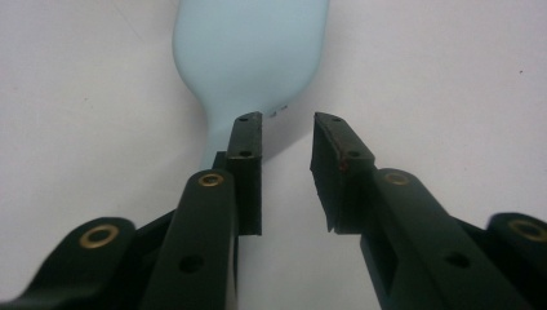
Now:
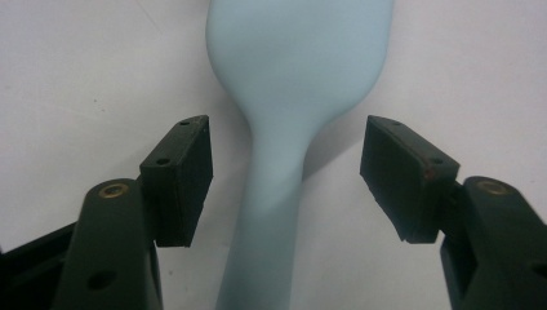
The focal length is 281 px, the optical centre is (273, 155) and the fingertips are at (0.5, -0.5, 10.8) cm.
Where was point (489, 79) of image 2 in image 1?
[426, 80]
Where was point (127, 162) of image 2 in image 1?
[110, 151]
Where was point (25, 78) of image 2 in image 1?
[29, 80]
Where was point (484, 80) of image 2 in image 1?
[421, 81]
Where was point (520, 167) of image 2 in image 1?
[454, 156]
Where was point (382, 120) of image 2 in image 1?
[324, 116]
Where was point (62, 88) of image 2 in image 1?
[59, 89]
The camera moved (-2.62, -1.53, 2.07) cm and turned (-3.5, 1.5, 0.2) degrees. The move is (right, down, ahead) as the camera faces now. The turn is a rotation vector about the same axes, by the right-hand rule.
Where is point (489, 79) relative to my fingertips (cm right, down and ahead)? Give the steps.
Same point in image 1: (426, 80)
Lens distortion: small
With the camera's turn undone = (426, 80) rotated by (3.5, -1.5, -0.2) degrees = (419, 62)
Shift in x = 419 - 489 = -70 px
Pixels from centre = 419 - 273 = 146 px
Depth = (focal length · move right - pixels from centre · move ahead) / shift = (281 · (-2.62) - 146 · 2.07) / (-70) = (-736.22 - 302.22) / (-70) = -1038.44 / (-70) = 14.8 cm
Right of the camera ≈ 11.5 cm
Down from the camera ≈ -4.1 cm
From the fingertips = (right, down, depth) - fingertips = (11.5, -4.1, 14.8) - (0.5, -0.5, 10.8) = (11.0, -3.6, 4.0) cm
Between the fingers? no
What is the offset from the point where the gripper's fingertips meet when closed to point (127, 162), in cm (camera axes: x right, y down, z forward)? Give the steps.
Same point in image 1: (110, 151)
Lens distortion: small
With the camera's turn undone = (110, 151) rotated by (3.5, -1.5, -0.2) degrees = (100, 134)
Shift in y = 134 - 162 = -28 px
Pixels from centre = 134 - 155 = -21 px
Depth = (focal length · move down - pixels from centre · move ahead) / shift = (281 · (-1.53) - (-21) · 2.07) / (-28) = (-429.93 - (-43.47)) / (-28) = -386.46 / (-28) = 13.8 cm
Right of the camera = (x - centre x) · depth / focal length = (127 - 273) · 13.8 / 281 = -7.2 cm
Down from the camera = (y - centre y) · depth / focal length = (162 - 155) · 13.8 / 281 = 0.3 cm
From the fingertips = (right, down, depth) - fingertips = (-7.2, 0.3, 13.8) - (0.5, -0.5, 10.8) = (-7.7, 0.8, 3.0) cm
Between the fingers? no
